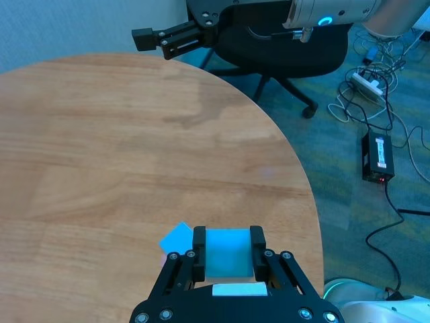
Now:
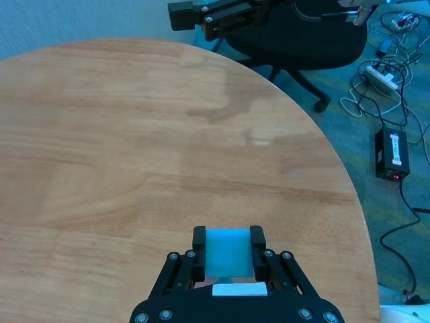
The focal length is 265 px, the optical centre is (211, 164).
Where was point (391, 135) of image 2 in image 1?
[376, 139]
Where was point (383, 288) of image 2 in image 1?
[367, 286]
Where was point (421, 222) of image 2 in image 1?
[405, 222]
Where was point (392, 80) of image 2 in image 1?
[378, 86]
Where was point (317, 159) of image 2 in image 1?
[278, 158]
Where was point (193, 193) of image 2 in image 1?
[165, 190]
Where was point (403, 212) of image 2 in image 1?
[388, 213]
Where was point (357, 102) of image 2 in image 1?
[344, 108]
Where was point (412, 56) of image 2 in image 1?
[397, 63]
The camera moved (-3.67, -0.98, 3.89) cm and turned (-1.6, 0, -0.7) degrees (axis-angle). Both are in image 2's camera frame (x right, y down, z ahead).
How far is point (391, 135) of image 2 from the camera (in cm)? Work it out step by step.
Match in image 1: (376, 139)
Lens distortion: small
With the camera's turn undone = (376, 139) rotated by (1.6, 0, 0.7) degrees = (377, 134)
Parallax in x = 377 − 391 = -14 px
Pixels from centre = 377 − 211 = 166 px
Depth = (focal length × move right − pixels from centre × move ahead) ÷ parallax = (265 × (-3.67) − 166 × 3.89) ÷ (-14) = (-972.55 − 645.74) ÷ (-14) = -1618.29 ÷ (-14) = 115.6 cm
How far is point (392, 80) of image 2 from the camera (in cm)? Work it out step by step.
Match in image 1: (378, 86)
Lens distortion: small
With the camera's turn undone = (378, 86) rotated by (1.6, 0, 0.7) degrees = (380, 80)
Parallax in x = 380 − 392 = -12 px
Pixels from centre = 380 − 211 = 169 px
Depth = (focal length × move right − pixels from centre × move ahead) ÷ parallax = (265 × (-3.67) − 169 × 3.89) ÷ (-12) = (-972.55 − 657.41) ÷ (-12) = -1629.96 ÷ (-12) = 135.8 cm
